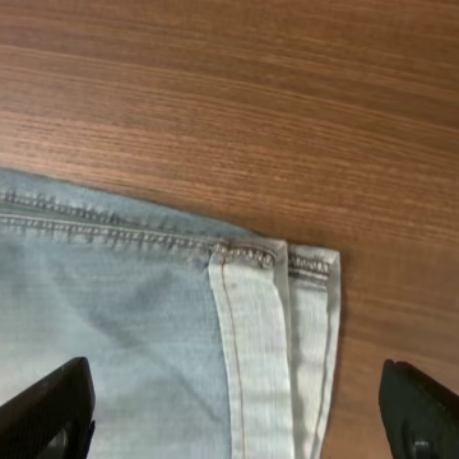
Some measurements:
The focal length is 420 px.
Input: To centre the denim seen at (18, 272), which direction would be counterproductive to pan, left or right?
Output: right
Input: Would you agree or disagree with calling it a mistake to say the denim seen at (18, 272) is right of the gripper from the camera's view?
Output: agree
